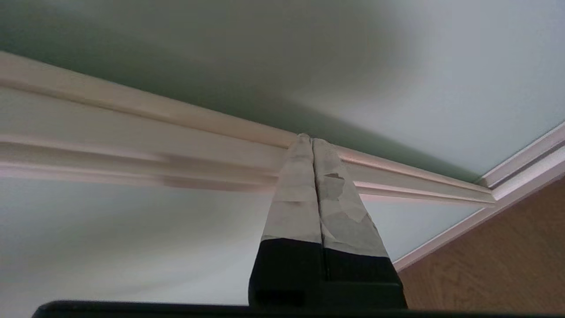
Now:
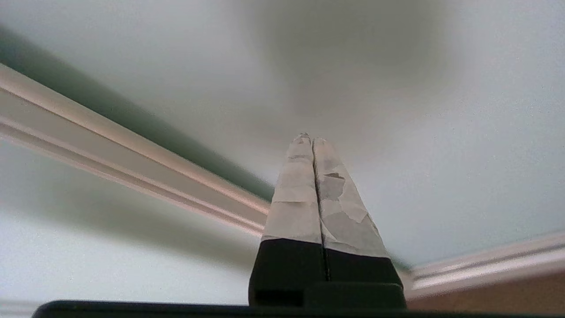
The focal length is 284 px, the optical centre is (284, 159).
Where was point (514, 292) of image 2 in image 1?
[485, 235]
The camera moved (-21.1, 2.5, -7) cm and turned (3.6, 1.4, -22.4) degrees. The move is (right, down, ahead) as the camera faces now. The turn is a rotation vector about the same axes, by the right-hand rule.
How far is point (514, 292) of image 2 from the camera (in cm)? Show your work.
Match in image 1: (485, 235)
Lens distortion: small
With the camera's turn undone = (485, 235) rotated by (-3.6, -1.4, 22.4) degrees = (432, 324)
Disparity in x = 432 − 514 = -82 px
Pixels from centre = 432 − 284 = 148 px
Depth = (focal length × move right − pixels from centre × move ahead) / disparity = (284 × (-21.1) − 148 × (-7)) / (-82) = (-5992.4 − (-1036)) / (-82) = -4956.4 / (-82) = 60.4 cm
